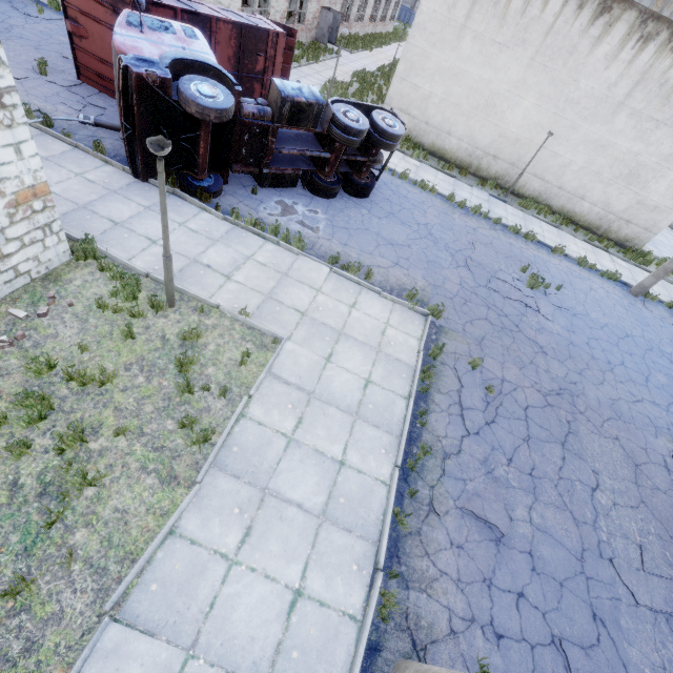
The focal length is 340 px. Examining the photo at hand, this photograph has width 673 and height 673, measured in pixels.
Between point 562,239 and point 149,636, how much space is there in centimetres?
2074

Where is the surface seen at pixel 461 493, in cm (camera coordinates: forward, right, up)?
(645, 239, -301)

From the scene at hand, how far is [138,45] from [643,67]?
769 inches

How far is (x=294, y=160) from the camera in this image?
1147 cm

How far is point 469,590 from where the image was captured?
5.43m

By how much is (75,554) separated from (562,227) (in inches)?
871

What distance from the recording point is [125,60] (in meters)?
7.27

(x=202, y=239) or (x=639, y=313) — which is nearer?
(x=202, y=239)

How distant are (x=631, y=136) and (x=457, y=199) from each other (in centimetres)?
867

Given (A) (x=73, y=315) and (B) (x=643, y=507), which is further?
(B) (x=643, y=507)

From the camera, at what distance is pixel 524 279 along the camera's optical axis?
42.1ft

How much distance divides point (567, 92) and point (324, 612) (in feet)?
71.2

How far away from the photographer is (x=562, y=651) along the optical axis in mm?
5281

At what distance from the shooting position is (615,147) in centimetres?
1641

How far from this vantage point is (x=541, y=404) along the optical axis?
28.7 ft

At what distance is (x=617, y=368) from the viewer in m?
11.0

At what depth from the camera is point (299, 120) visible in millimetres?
9734

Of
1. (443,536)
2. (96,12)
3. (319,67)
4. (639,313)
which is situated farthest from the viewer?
(319,67)

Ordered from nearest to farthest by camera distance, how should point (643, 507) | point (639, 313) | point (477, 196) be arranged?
1. point (643, 507)
2. point (639, 313)
3. point (477, 196)

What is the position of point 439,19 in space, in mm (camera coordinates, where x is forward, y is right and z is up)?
(15414, 4696, 14523)

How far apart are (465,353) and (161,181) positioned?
784cm

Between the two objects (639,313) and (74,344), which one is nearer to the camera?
(74,344)

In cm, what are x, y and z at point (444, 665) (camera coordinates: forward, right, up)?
(469, 150, -458)
